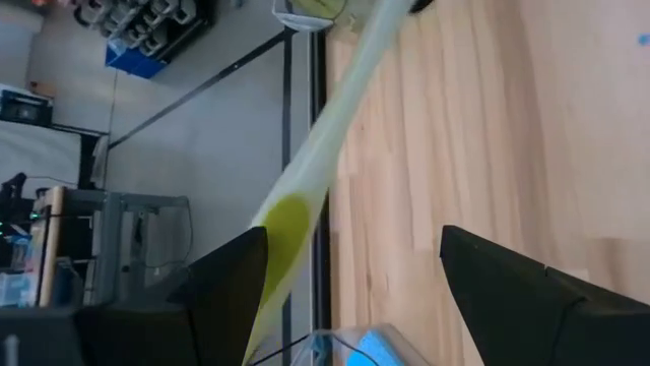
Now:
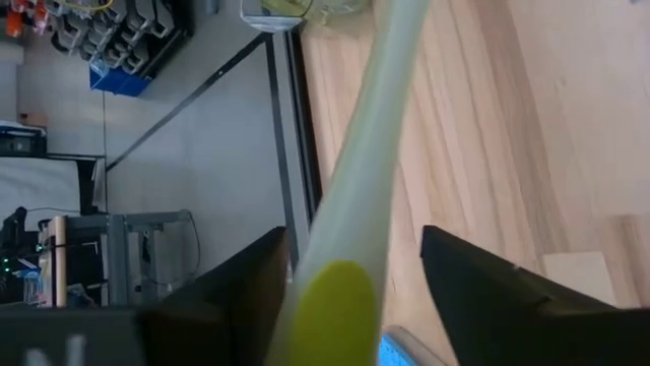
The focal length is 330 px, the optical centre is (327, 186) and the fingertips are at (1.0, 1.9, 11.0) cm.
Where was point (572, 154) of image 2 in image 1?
[570, 176]
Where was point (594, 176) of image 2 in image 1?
[588, 199]
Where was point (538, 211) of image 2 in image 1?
[533, 227]
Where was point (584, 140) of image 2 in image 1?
[582, 165]
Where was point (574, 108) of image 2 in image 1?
[576, 134]
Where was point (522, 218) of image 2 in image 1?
[517, 231]
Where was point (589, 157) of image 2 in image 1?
[585, 181]
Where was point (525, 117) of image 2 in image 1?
[530, 137]
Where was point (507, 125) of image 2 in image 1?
[512, 143]
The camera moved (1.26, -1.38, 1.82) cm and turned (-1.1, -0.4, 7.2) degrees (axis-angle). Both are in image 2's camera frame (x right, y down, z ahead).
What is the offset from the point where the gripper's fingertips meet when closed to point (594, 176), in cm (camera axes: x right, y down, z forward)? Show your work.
Match in image 1: (588, 199)
Lens distortion: small
With the camera's turn undone = (588, 199) rotated by (1.1, 0.4, -7.2) degrees = (591, 160)
Disparity in y = 160 - 176 = -16 px
Pixels from centre = 160 - 186 = -26 px
Depth = (focal length * move down - pixels from centre * move ahead) / disparity = (330 * (-1.38) - (-26) * 1.82) / (-16) = (-455.4 - (-47.32)) / (-16) = -408.08 / (-16) = 25.5 cm
Right of the camera ≈ 20.9 cm
Down from the camera ≈ -0.8 cm
From the fingertips = (right, down, depth) - fingertips = (20.9, -0.8, 25.5) - (1.0, 1.9, 11.0) = (19.9, -2.7, 14.5) cm
Between the fingers? no
